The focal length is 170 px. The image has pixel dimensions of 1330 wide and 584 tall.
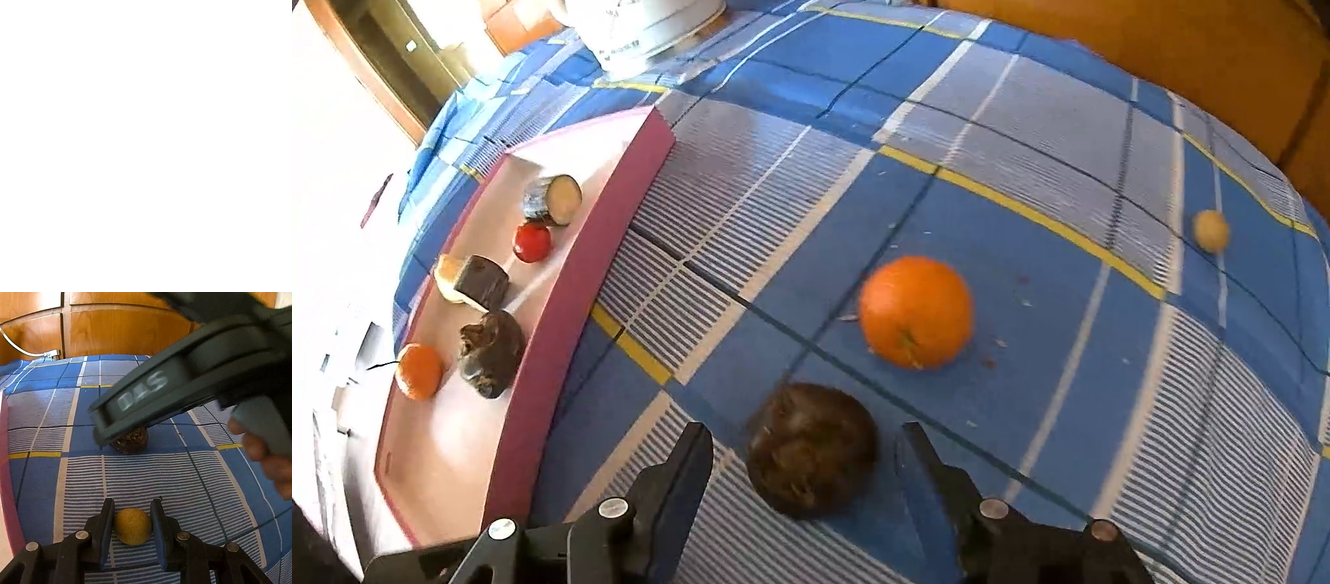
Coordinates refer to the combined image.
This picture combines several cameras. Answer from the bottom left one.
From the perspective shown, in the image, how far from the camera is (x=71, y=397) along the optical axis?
23.6cm

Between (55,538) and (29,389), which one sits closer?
(55,538)

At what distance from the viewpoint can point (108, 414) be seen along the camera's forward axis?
0.072m

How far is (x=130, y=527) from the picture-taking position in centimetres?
9.1

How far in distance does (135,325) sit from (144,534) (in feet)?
1.680

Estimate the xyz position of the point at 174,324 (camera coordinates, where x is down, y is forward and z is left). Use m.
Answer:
(-0.363, 0.433, -0.099)

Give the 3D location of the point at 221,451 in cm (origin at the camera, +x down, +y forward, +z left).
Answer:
(1.5, 19.6, -9.6)

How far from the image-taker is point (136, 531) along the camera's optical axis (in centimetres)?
9.0

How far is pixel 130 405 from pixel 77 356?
480mm

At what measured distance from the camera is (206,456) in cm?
18.4

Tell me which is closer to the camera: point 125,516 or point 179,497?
point 125,516

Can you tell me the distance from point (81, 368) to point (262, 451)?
1.208 feet

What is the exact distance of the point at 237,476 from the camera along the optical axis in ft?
0.549

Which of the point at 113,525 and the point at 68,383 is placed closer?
the point at 113,525

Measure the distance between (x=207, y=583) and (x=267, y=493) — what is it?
6.67 inches

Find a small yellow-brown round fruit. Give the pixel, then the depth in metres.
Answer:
[133, 526], 0.091 metres

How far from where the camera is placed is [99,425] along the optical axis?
74 millimetres

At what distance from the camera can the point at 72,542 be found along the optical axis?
6.0 cm
